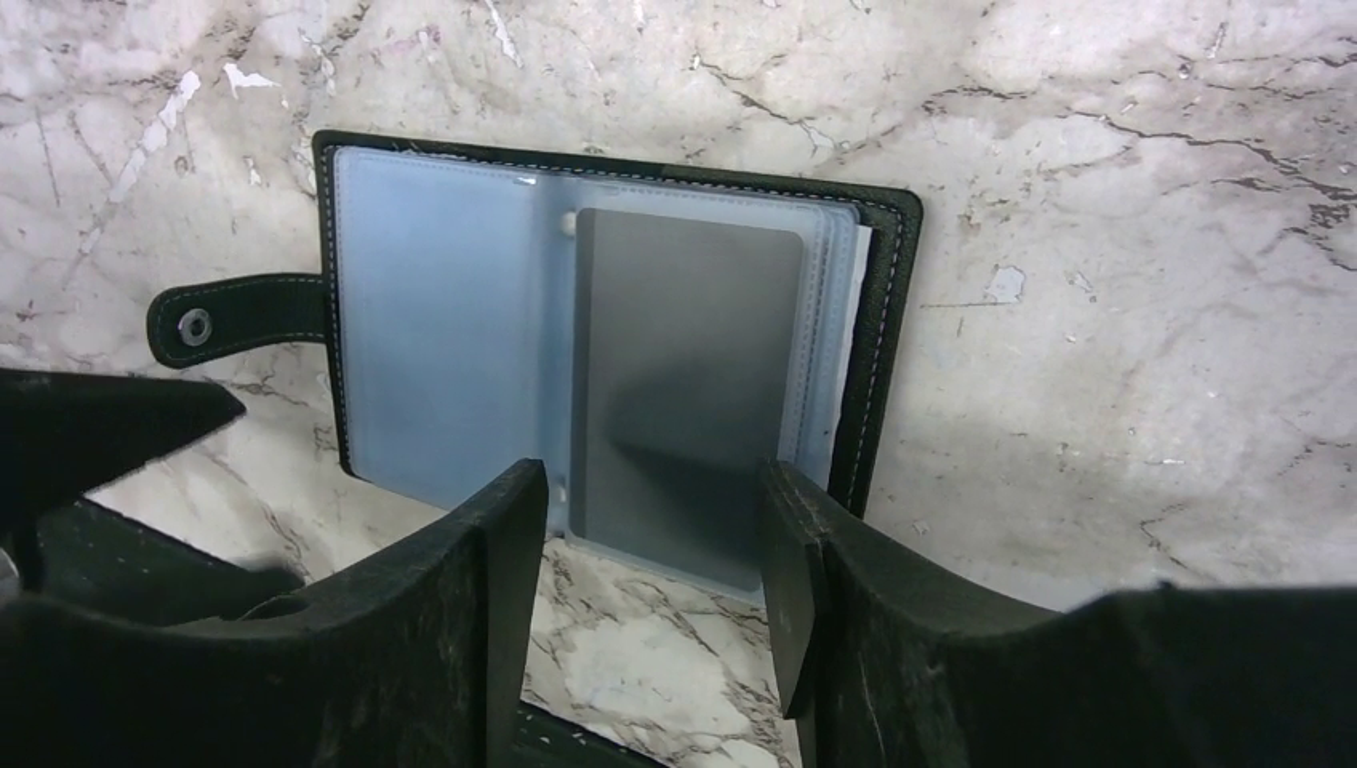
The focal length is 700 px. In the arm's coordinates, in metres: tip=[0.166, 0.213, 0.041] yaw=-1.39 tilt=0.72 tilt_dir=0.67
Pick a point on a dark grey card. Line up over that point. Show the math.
Dark grey card: at (690, 284)
Going straight down, the gripper lands at: (682, 448)
Error right in the picture ≈ 0.002 m
Error up in the picture ≈ 0.038 m
Picture right, in the arm's axes = (cos(yaw), sin(yaw)) = (cos(-1.39), sin(-1.39)) = (0.180, -0.984)
Picture up, in the arm's axes = (-sin(yaw), cos(yaw)) = (0.984, 0.180)
Move = error right × picture right + error up × picture up = 0.002 × (0.180, -0.984) + 0.038 × (0.984, 0.180) = (0.038, 0.005) m
Goal = tip + move = (0.166, 0.213) + (0.038, 0.005) = (0.204, 0.218) m
Distance to move = √(0.038² + 0.005²) = 0.038 m
Lined up before moving (within 0.02 m)? 0.038 ≥ 0.02, so no
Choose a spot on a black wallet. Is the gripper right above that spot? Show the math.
Black wallet: at (620, 319)
Going straight down, the gripper lands at: (682, 448)
Error right in the picture ≈ -0.016 m
Error up in the picture ≈ 0.029 m
Picture right, in the arm's axes = (cos(yaw), sin(yaw)) = (cos(-1.39), sin(-1.39)) = (0.180, -0.984)
Picture up, in the arm's axes = (-sin(yaw), cos(yaw)) = (0.984, 0.180)
Move = error right × picture right + error up × picture up = -0.016 × (0.180, -0.984) + 0.029 × (0.984, 0.180) = (0.026, 0.021) m
Goal = tip + move = (0.166, 0.213) + (0.026, 0.021) = (0.192, 0.234) m
Distance to move = √(0.026² + 0.021²) = 0.033 m
Lined up (within 0.02 m)? 0.033 ≥ 0.02, so no
